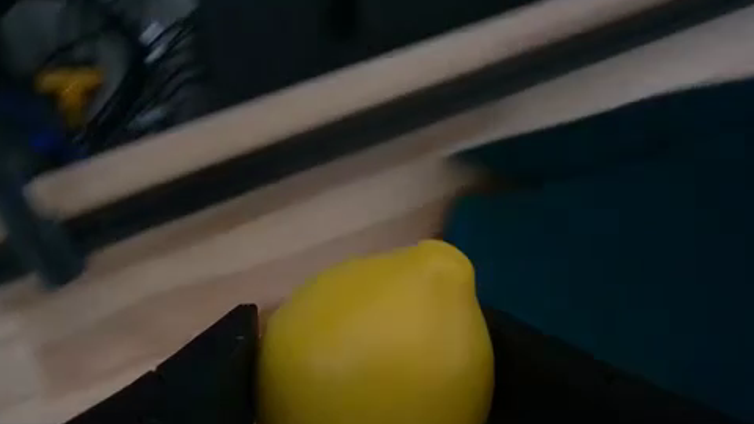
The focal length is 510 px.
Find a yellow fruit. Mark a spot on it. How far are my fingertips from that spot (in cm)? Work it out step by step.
Where the fingertips would meet: at (368, 334), depth ≈ 11.0 cm
Yellow fruit: at (374, 357), depth ≈ 8.3 cm
Forward = object depth − fingertip depth = 8.3 − 11.0 = -2.7 cm
Right of the fingertips ≈ -0.1 cm
Down from the fingertips ≈ -0.1 cm
Distance = √(forward² + right² + down²) = √((-2.7)² + (-0.1)² + (-0.1)²) = 2.7 cm
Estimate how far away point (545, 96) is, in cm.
29.0
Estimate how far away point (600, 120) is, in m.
0.19
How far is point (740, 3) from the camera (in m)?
0.29
